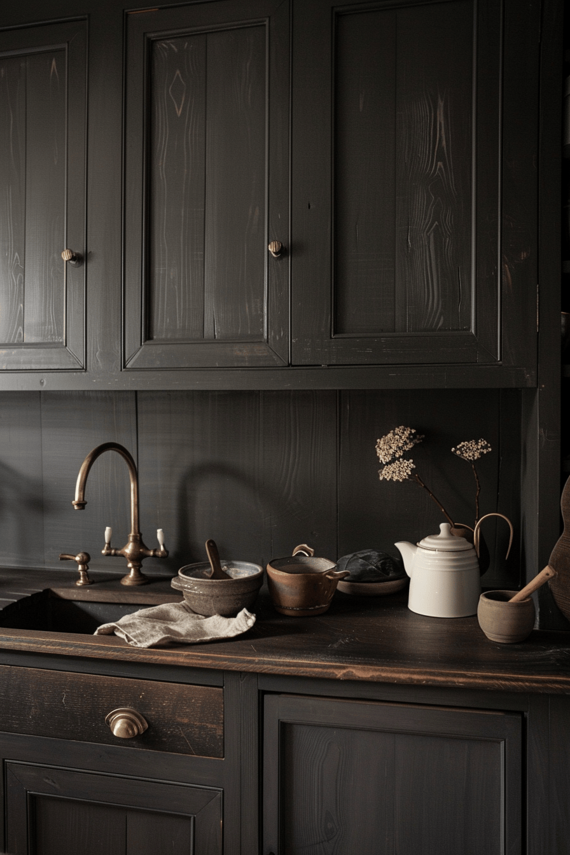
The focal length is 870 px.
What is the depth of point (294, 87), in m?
1.818
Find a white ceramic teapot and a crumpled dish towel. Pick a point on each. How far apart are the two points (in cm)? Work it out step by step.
White ceramic teapot: pixel (442, 574), depth: about 180.7 cm
Crumpled dish towel: pixel (175, 626), depth: about 172.9 cm
Offset in the image plane: about 55.0 cm
Depth offset = 180.7 - 172.9 = 7.8 cm
Straight-line distance = sqrt(offset in the image plane^2 + depth offset^2) = sqrt(55.0^2 + 7.8^2) = 55.6 cm
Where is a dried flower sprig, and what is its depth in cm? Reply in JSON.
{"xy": [400, 465], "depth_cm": 202.5}
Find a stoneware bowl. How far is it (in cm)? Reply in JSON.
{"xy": [219, 588], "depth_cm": 178.4}
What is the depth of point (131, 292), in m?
1.908
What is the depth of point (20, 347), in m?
1.987
